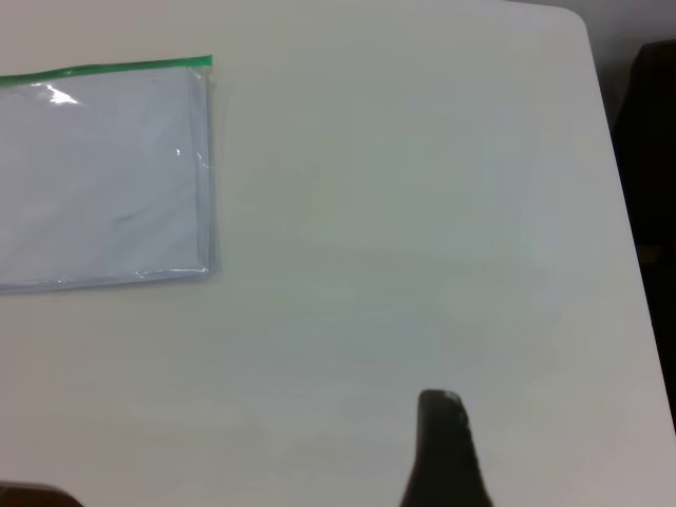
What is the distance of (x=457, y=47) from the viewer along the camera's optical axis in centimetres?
66.1

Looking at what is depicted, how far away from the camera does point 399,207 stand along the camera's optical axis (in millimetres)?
556

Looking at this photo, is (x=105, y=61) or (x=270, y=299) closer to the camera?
(x=270, y=299)

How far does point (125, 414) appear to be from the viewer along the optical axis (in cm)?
45.2

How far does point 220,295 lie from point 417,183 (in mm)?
201

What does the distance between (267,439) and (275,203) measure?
20.1cm

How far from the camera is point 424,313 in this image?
506 millimetres

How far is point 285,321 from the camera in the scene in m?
0.49

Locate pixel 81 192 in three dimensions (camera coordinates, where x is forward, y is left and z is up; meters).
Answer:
(0.543, 0.210, 0.056)

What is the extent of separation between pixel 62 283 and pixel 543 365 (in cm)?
37.3

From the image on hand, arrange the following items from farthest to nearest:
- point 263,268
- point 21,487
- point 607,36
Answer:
1. point 607,36
2. point 263,268
3. point 21,487

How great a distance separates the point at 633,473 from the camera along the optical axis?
45.8 centimetres

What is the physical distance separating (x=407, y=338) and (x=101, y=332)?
229 millimetres

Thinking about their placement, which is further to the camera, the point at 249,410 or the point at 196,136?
the point at 196,136

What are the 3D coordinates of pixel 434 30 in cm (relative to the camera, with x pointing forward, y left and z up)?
(67.1, -10.6, 23.8)

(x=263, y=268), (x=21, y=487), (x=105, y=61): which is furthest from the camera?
(x=105, y=61)

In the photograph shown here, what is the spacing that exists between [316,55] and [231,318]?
11.65 inches

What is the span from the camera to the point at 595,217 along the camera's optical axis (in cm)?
56.6

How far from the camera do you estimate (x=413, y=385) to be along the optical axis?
1.562ft

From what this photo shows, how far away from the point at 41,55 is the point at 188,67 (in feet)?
0.46

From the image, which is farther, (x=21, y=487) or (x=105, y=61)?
(x=105, y=61)

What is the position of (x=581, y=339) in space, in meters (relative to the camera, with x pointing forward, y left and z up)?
(0.506, -0.195, -0.063)

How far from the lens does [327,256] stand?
52.7cm
